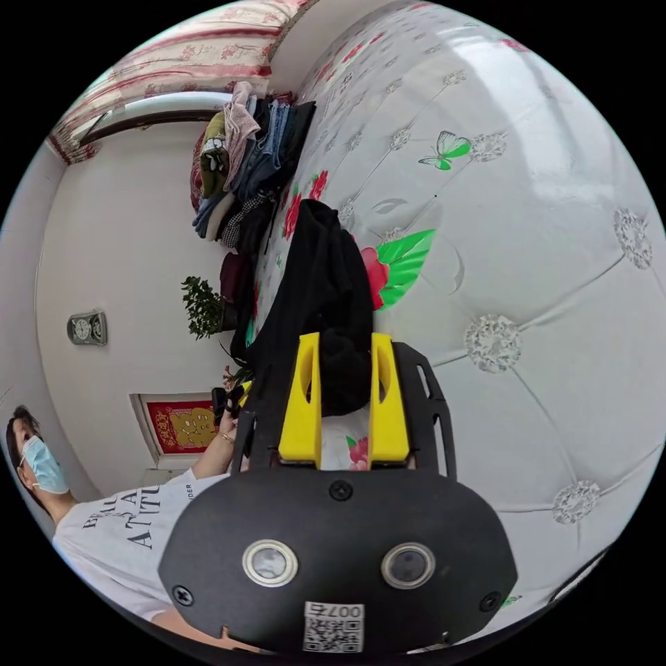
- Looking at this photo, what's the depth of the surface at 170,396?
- Approximately 147.7 cm
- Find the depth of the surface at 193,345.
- Approximately 141.9 cm
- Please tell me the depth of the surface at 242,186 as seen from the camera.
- Approximately 54.9 cm
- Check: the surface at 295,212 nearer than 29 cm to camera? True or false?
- False
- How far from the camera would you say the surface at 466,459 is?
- Approximately 9.6 cm
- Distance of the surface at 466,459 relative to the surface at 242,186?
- Approximately 90.9 cm
